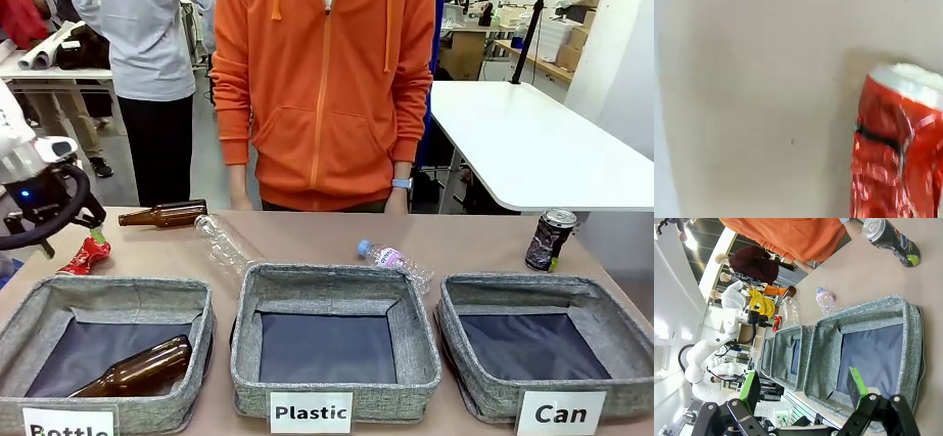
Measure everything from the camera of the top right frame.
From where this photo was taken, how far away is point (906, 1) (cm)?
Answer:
I'd estimate 15.2 cm.
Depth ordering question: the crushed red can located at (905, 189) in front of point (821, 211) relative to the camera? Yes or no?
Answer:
yes
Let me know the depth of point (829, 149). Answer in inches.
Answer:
Point (829, 149) sits about 7.1 in away.
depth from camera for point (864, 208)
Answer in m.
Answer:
Roughly 0.153 m from the viewpoint.
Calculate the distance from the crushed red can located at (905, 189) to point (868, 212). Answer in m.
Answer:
Best guess: 0.024 m.
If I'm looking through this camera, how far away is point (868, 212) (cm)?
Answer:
Depth: 15.1 cm.
